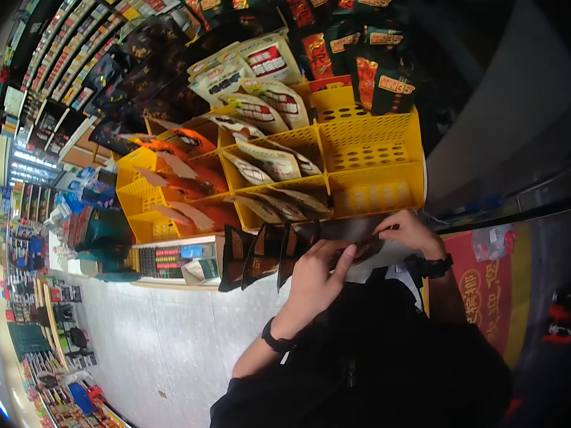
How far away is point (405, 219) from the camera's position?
0.385m

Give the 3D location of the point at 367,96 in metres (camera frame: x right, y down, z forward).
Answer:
(0.195, -0.274, 0.435)

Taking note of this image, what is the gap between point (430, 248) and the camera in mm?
352

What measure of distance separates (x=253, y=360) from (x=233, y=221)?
391mm

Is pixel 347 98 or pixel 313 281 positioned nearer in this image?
pixel 313 281

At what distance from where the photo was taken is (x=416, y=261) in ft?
1.263

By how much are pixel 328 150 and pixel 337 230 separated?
0.756 ft

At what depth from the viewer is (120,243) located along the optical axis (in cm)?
71.4

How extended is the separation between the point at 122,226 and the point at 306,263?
77.5 cm

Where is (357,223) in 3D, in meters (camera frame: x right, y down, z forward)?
(0.212, 0.026, 0.621)

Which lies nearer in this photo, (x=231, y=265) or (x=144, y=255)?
(x=231, y=265)

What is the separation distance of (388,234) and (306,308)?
0.758 feet

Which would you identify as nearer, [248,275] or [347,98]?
[248,275]

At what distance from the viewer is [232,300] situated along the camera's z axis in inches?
63.42

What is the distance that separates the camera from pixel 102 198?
0.667 meters

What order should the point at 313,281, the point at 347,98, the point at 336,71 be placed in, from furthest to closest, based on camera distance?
the point at 347,98
the point at 336,71
the point at 313,281

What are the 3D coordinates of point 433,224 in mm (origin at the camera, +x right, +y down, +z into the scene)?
(929, 64, 1142)

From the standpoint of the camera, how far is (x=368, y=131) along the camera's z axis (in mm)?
514

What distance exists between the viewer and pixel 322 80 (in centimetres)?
45.1

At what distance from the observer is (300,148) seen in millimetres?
584

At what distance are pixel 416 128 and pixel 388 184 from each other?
21.5cm

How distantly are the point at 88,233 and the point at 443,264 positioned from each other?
3.460 feet

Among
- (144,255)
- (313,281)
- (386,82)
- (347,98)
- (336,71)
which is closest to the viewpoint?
(313,281)
